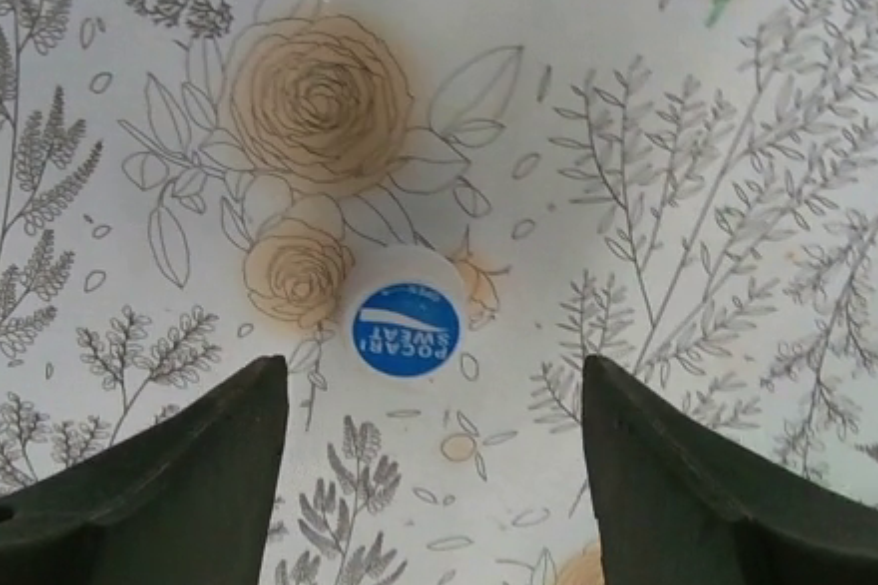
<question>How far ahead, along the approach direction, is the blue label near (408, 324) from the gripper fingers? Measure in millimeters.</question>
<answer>~22 millimeters</answer>
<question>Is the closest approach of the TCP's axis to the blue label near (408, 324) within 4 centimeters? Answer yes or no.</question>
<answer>yes</answer>
